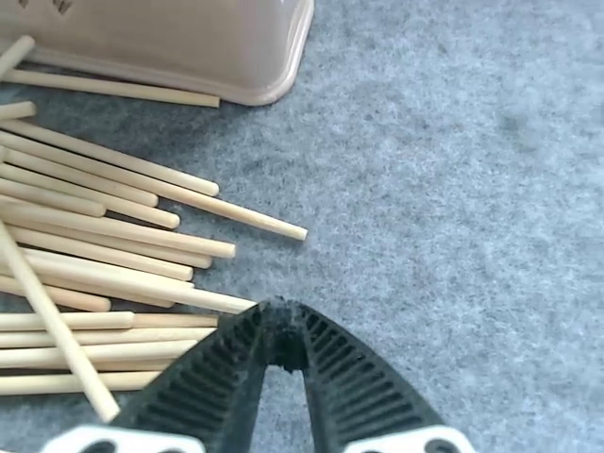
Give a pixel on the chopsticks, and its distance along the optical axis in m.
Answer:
(95, 249), 0.155 m

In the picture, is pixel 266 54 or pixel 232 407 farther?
pixel 266 54

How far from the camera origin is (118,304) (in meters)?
0.15

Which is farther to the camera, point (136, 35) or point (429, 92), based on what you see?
point (429, 92)

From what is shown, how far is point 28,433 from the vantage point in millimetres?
140

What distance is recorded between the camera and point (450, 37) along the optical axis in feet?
0.66

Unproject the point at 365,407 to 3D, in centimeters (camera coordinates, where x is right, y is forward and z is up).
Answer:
(1.0, 8.3, -3.5)

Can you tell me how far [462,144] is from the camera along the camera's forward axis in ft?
0.60

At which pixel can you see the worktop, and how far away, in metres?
(453,189), 0.175 metres

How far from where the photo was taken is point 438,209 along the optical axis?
6.76 inches

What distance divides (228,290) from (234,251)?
1.5cm

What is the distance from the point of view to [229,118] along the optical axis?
0.599ft

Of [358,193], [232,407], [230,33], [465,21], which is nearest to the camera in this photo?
[232,407]

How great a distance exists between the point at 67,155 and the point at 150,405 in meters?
0.13

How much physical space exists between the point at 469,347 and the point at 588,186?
0.09m

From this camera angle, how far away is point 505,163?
0.18 meters

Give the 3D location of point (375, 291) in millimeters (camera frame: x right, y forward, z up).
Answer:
(23, 160, -24)

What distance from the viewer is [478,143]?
7.17 inches

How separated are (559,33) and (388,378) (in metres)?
0.20
